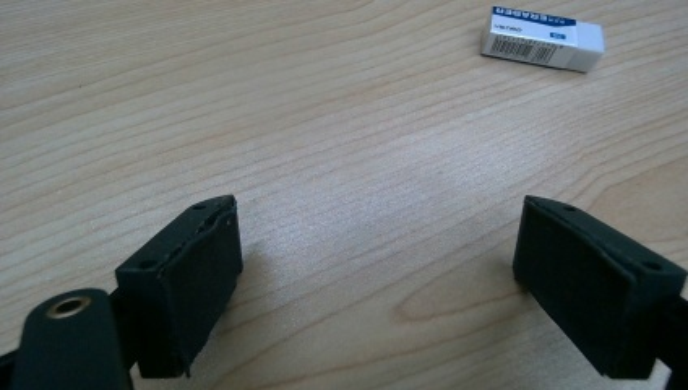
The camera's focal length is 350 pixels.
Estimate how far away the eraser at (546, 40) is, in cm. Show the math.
Actual size ~ 4.3 cm
Edge pixels: (488, 31), (604, 50)
Size in pixels = sqrt((604 - 488)**2 + (50 - 31)**2) = 118 px
Distance = focal length * actual size / size in pixels = 350 * 4.3 / 118 = 12.8 cm
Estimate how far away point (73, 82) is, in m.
0.14
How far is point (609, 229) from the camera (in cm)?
6.9
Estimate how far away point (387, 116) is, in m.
0.13
